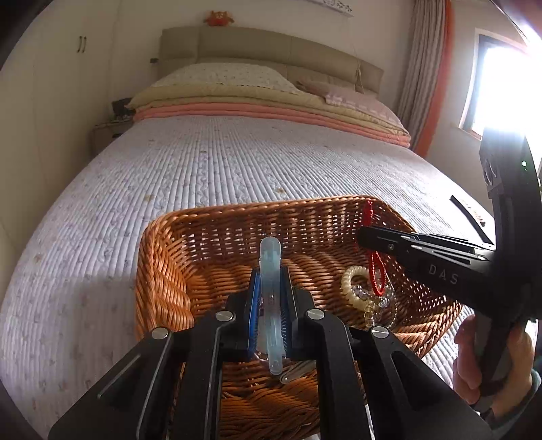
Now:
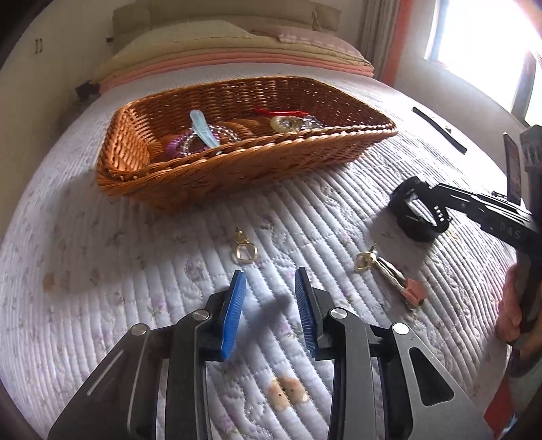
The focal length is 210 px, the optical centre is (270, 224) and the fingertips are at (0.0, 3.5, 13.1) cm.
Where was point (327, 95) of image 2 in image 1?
[394, 227]
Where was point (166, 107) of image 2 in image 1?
[212, 229]
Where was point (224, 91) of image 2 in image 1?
[289, 218]
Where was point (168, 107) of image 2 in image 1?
[215, 230]
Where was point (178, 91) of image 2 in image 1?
[231, 213]
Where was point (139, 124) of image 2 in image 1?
[177, 249]
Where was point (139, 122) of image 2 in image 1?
[177, 247]
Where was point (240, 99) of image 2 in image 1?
[304, 228]
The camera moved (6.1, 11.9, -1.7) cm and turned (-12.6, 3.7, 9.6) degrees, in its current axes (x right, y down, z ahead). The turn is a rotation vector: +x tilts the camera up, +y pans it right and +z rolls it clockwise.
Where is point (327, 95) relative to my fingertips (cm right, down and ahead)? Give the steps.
Match in image 1: (394, 227)
Lens distortion: too large to triangulate
Depth by eye ≈ 25.1 cm
Right of the camera ≈ 8.0 cm
Down from the camera ≈ -18.5 cm
From the fingertips = (right, down, depth) - fingertips = (8.0, -18.5, 25.1) - (0.0, 3.5, 13.1) = (8.0, -22.0, 12.0) cm
If I closed now, would that point be between the fingertips? no
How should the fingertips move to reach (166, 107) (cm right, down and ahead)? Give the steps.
Match in image 1: (212, 229)
Lens distortion: too large to triangulate
Depth by eye ≈ 20.4 cm
Right of the camera ≈ -12.9 cm
Down from the camera ≈ -14.4 cm
From the fingertips = (right, down, depth) - fingertips = (-12.9, -14.4, 20.4) - (0.0, 3.5, 13.1) = (-12.9, -17.9, 7.3) cm
If I closed now, would that point be between the fingertips? no
